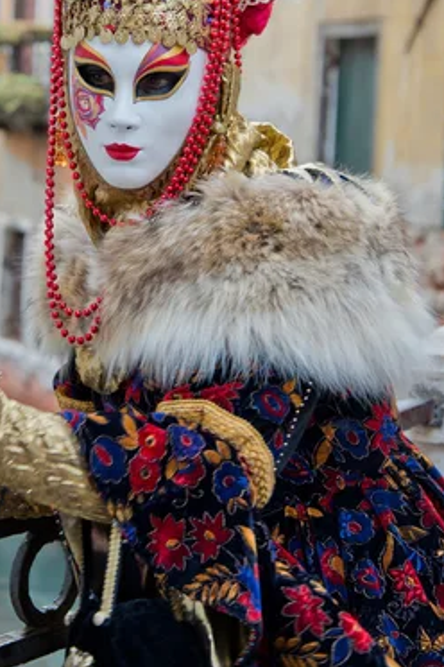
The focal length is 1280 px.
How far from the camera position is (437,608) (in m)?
1.87

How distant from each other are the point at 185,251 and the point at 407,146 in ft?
21.9

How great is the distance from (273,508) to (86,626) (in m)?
0.30

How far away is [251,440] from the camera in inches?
65.7

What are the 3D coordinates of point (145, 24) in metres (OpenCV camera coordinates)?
(-0.11, -0.46, 1.87)

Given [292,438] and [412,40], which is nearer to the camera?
[292,438]

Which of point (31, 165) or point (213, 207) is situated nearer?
point (213, 207)

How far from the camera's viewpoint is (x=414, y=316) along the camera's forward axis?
6.10 ft

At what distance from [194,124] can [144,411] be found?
44cm

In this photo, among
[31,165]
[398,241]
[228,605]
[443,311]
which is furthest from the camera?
[31,165]

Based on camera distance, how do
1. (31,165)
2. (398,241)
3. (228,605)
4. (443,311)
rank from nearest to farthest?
(228,605) → (398,241) → (443,311) → (31,165)

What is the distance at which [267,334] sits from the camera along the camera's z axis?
1.67 metres

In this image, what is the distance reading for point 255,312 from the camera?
5.52 feet

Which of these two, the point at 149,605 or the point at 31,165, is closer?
the point at 149,605

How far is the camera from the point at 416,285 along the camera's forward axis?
6.22ft

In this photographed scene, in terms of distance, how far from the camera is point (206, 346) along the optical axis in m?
1.67

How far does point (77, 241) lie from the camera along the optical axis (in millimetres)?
2084

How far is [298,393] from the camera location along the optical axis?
1.73m

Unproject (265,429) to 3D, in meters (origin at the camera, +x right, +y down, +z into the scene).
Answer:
(0.06, 0.13, 1.70)

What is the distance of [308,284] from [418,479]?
0.43m

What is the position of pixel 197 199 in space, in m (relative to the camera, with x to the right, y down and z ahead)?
(-0.03, -0.19, 1.85)

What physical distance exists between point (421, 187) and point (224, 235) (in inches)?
258

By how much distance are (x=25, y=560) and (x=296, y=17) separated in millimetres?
7355
